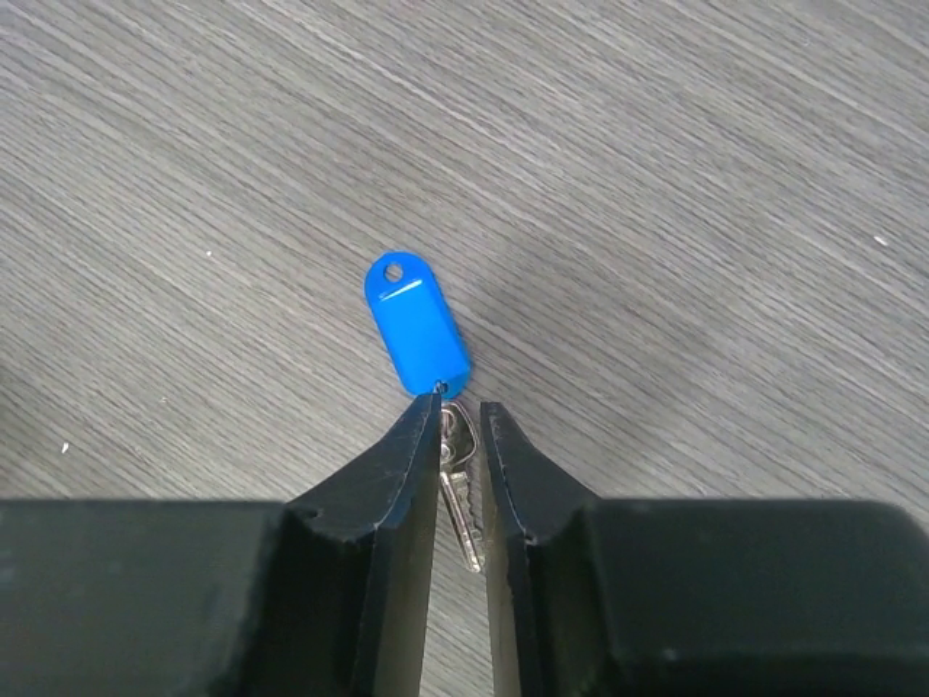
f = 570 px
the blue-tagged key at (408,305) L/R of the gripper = left
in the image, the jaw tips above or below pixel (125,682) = above
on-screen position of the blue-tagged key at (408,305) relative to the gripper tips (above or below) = above
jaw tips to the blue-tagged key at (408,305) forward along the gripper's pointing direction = 0.040m
